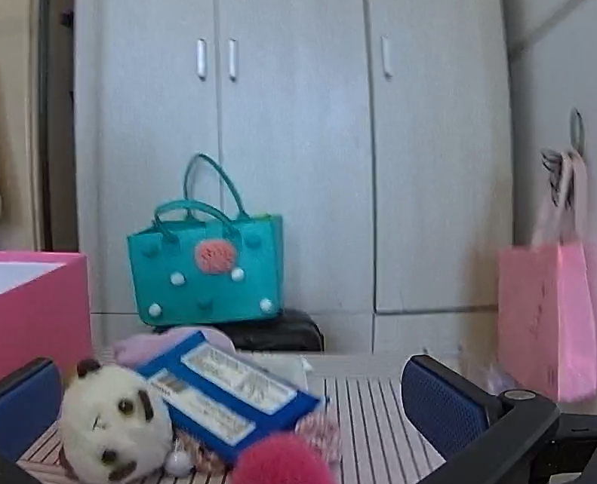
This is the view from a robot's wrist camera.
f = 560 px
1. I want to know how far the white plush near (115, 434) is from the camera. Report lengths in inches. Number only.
11
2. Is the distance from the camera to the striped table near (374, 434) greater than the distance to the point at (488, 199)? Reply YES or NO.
NO
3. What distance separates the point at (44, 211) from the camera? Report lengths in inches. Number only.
55
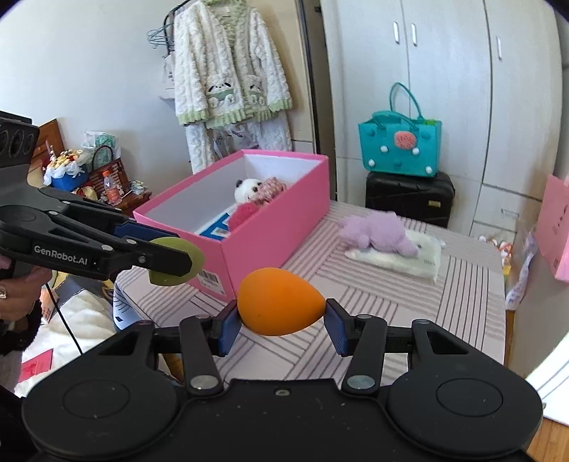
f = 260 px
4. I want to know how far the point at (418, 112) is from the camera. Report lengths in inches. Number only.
34
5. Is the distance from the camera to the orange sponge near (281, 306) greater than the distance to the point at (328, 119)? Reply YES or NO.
NO
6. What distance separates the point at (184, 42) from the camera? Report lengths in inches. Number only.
31
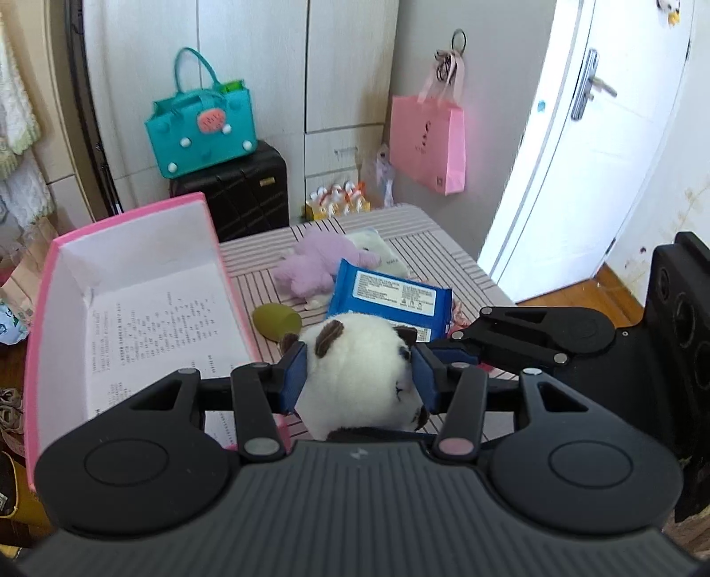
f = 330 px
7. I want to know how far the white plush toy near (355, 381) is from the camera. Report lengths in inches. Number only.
6
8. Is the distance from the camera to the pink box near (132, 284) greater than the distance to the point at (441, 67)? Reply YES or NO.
NO
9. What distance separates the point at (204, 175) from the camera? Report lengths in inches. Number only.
33
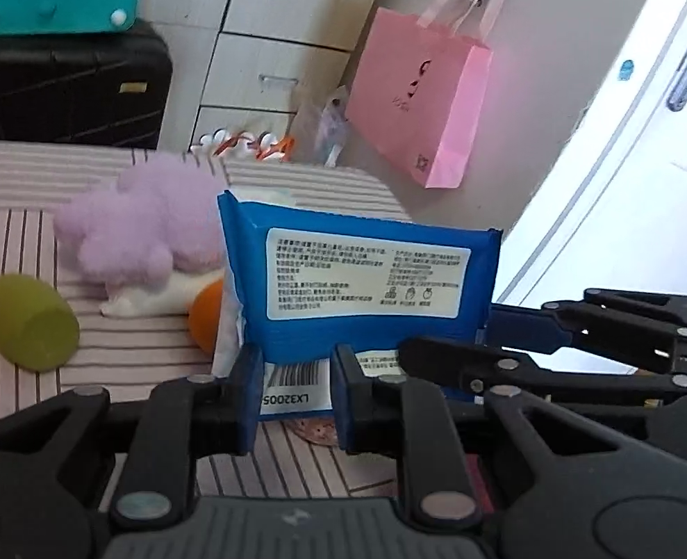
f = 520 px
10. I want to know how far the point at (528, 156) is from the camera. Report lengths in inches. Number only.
30
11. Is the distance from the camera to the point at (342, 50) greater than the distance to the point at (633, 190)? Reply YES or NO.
YES
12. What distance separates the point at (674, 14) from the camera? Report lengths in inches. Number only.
22
